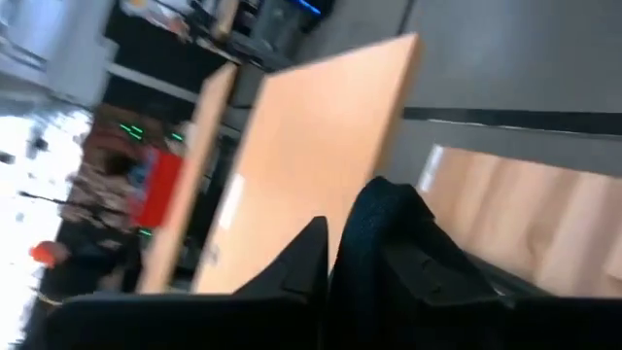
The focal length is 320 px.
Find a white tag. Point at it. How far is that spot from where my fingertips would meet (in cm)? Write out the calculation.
Where the fingertips would meet: at (344, 230), depth ≈ 10.9 cm
White tag: at (426, 179), depth ≈ 45.5 cm
Forward = object depth − fingertip depth = 45.5 − 10.9 = 34.6 cm
Right of the fingertips ≈ 15.3 cm
Down from the fingertips ≈ -1.4 cm
Distance = √(forward² + right² + down²) = √(34.6² + 15.3² + (-1.4)²) = 37.9 cm
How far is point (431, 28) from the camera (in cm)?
187.2
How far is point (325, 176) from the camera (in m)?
0.632
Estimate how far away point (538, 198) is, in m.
0.325
